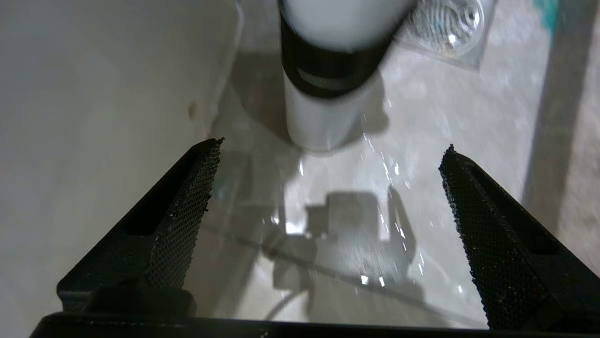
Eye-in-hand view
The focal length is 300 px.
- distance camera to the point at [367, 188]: 292 millimetres
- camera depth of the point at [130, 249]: 71 millimetres
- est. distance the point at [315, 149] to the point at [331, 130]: 60 millimetres
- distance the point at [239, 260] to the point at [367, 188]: 141 millimetres
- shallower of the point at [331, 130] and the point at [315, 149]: the point at [331, 130]
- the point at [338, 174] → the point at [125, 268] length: 242 millimetres
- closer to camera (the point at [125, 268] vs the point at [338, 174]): the point at [125, 268]
